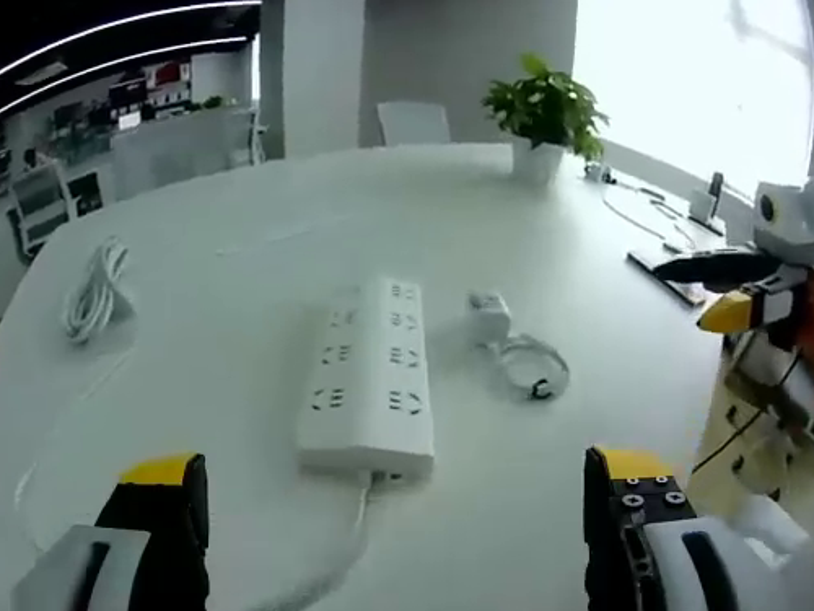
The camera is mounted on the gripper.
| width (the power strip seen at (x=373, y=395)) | 91 millimeters. |
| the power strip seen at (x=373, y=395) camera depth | 226 millimeters. |
